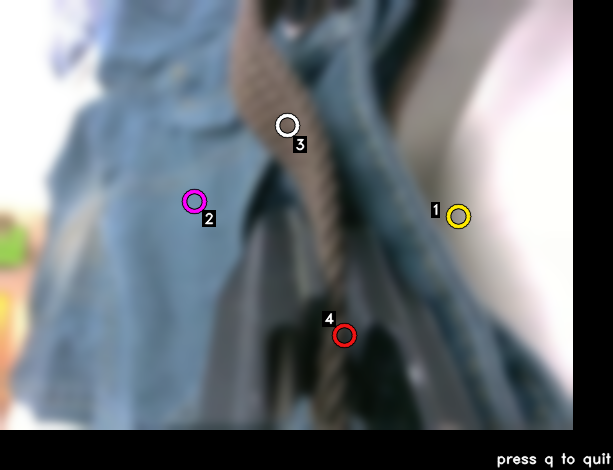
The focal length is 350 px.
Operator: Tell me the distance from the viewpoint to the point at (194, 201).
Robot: 19.5 cm
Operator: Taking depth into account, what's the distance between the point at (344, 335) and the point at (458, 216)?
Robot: 5.9 cm
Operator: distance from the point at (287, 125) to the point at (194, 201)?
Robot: 12.3 cm
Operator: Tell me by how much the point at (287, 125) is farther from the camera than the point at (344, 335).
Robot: 2.4 cm
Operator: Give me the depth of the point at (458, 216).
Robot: 9.9 cm
